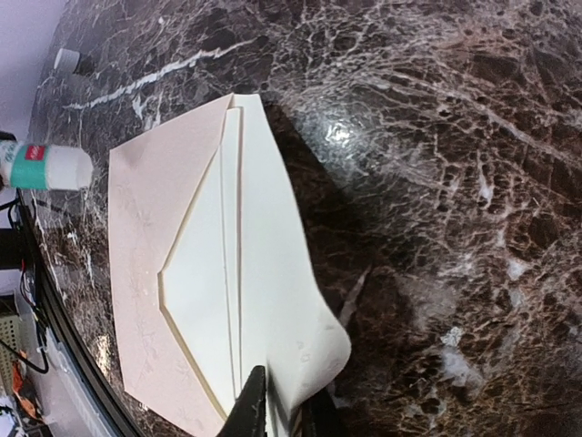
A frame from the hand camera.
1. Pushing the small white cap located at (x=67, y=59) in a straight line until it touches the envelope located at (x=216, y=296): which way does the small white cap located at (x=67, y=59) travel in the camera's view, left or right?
Right.
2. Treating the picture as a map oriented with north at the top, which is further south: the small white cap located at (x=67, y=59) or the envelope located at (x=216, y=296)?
The envelope.
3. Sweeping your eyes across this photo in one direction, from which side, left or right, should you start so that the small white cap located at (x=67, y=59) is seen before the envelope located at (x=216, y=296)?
Left.
